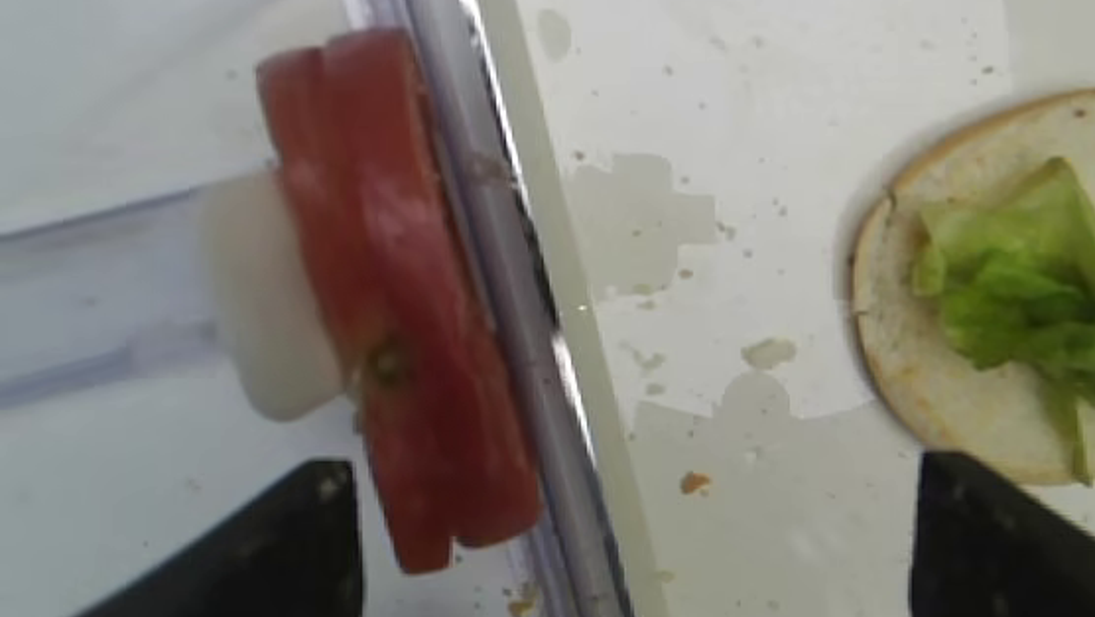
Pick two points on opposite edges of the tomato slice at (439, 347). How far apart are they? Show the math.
True size ≈ 8.6 cm
Opposite edges: (349, 37), (495, 540)
Size in pixels = √((495 − 349)² + (540 − 37)²) = 524 px
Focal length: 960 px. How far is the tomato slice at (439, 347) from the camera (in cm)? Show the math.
Distance = focal length × true size ÷ size in pixels = 960 × 8.6 ÷ 524 = 15.8 cm
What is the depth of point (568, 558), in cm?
22.8
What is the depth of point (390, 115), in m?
0.143
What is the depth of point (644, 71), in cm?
20.1
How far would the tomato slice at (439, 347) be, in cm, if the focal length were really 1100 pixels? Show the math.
Distance = focal length × true size ÷ size in pixels = 1100 × 8.6 ÷ 524 = 18.1 cm
